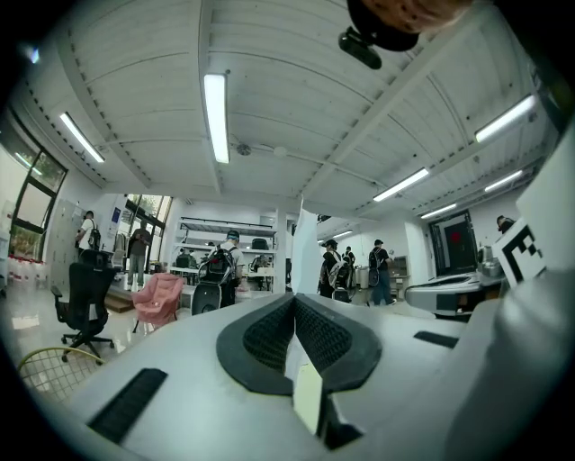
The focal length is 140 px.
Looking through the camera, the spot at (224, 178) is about 2.681 m away.
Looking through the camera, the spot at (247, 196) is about 3.137 m away.
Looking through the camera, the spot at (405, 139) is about 1.414 m away.
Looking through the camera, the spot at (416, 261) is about 3.315 m away.
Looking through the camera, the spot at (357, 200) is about 3.426 m away.
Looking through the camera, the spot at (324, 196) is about 3.364 m away.
